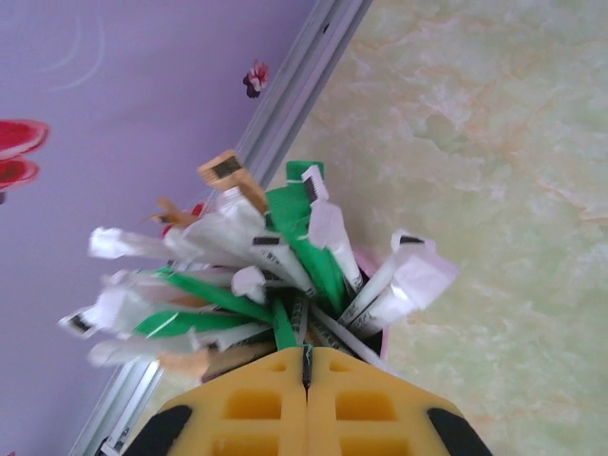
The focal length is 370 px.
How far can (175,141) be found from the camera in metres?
0.321

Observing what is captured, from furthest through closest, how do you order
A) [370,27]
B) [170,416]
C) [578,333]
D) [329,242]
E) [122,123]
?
1. [370,27]
2. [578,333]
3. [122,123]
4. [329,242]
5. [170,416]

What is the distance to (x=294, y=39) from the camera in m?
0.400

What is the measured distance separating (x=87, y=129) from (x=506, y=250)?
330 millimetres

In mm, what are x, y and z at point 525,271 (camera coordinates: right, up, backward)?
(185, -36, -309)

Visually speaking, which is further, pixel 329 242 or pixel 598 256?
pixel 598 256

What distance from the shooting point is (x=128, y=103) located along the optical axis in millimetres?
255

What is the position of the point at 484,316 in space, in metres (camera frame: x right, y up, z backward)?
(0.153, -0.075, -0.314)

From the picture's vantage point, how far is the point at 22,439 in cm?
34.8

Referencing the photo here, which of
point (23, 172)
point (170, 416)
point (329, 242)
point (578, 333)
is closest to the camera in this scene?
point (170, 416)

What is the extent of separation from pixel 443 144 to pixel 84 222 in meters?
0.300

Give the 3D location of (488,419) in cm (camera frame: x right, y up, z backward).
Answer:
(15.4, -16.0, -30.8)

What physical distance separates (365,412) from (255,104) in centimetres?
38.1

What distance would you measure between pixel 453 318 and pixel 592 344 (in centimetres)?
10.6

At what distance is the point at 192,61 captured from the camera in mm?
289

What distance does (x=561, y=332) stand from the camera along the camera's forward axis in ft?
0.988

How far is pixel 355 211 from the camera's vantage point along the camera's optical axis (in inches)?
13.45

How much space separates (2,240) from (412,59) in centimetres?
34.6

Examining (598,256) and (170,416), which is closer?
(170,416)

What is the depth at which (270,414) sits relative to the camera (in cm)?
6.9

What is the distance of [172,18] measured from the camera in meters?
0.250

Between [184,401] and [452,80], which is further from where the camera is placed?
[452,80]

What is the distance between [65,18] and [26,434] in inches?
14.50
